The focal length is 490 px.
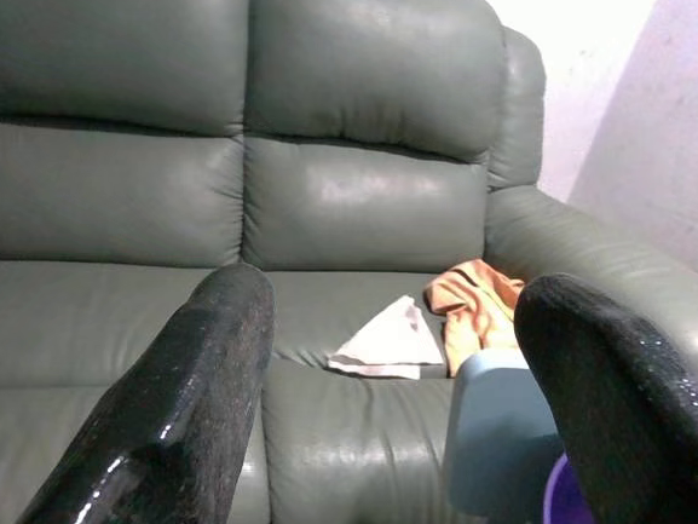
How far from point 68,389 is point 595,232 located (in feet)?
3.04

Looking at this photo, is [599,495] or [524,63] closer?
[599,495]

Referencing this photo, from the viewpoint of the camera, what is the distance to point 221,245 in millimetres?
922

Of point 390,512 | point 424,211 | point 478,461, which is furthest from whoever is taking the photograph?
point 424,211

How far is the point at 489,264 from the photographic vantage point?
1.07m

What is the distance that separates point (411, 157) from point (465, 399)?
2.178ft

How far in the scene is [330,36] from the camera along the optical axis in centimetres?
88.5

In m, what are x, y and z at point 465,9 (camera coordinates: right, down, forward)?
(0.242, -0.527, 1.000)

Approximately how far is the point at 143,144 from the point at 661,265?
962 millimetres

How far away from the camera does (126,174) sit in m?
0.87

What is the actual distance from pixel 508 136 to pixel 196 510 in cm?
116.4

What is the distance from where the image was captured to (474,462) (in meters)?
0.49

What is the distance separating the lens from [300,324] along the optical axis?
31.58 inches

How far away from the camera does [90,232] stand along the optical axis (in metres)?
0.85

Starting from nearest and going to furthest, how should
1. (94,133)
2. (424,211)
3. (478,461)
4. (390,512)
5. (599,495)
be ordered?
1. (599,495)
2. (478,461)
3. (390,512)
4. (94,133)
5. (424,211)

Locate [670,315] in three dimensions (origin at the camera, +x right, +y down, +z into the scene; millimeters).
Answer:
(528, 87, 787)

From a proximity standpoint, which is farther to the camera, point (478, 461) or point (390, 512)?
point (390, 512)

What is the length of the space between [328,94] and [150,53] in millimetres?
313

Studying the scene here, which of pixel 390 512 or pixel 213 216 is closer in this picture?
pixel 390 512

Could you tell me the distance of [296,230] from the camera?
0.94 metres

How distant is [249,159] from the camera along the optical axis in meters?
0.94

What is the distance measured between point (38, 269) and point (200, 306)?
900 mm

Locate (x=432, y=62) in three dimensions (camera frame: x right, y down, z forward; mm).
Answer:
(163, -391, 944)
